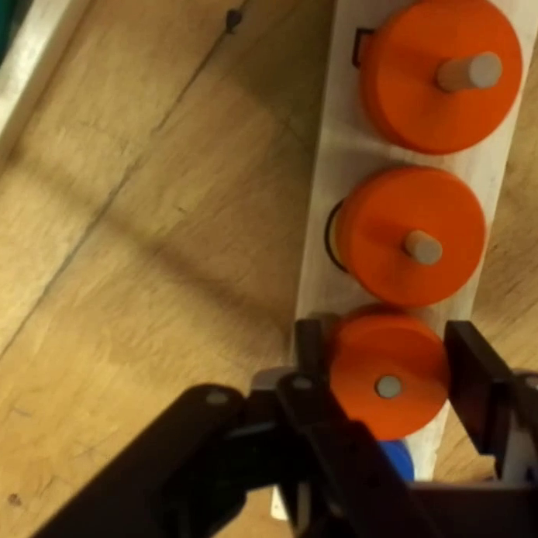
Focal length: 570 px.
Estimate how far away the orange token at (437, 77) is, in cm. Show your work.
Physical size ≈ 3.8 cm
Edge pixels: (360, 77), (522, 77)
Size in pixels = 522 - 360 = 162 px
Distance = focal length · physical size / size in pixels = 570 · 3.8 / 162 = 13.4 cm
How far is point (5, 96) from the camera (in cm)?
15.2
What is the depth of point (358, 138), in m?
0.156
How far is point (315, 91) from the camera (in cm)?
16.5
